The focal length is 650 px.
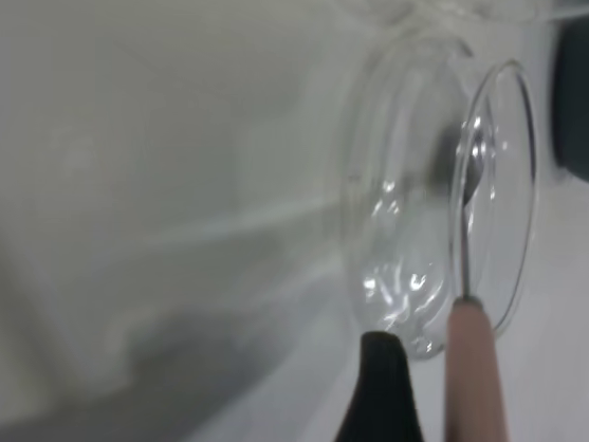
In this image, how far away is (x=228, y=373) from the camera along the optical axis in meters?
0.13

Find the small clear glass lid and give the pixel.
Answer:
(499, 287)

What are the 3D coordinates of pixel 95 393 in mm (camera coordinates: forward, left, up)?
(99, 30, -26)

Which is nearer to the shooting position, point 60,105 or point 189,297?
point 60,105

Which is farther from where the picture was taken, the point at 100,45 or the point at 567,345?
the point at 567,345

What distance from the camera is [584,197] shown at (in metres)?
0.42

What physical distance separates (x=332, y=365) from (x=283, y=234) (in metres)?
0.04

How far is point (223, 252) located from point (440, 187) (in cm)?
10.7

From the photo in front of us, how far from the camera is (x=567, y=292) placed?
0.41m

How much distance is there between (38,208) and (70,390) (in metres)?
0.03

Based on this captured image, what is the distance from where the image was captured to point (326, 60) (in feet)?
0.48

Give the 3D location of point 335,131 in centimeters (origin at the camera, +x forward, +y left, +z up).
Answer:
(15.2, -1.0, 2.1)

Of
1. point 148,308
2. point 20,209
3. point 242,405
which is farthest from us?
point 242,405

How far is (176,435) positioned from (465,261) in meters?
0.15

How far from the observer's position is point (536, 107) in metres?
0.30

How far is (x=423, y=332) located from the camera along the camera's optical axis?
20.9 centimetres

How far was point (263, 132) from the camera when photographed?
0.424 feet

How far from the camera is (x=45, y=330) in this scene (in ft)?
0.30
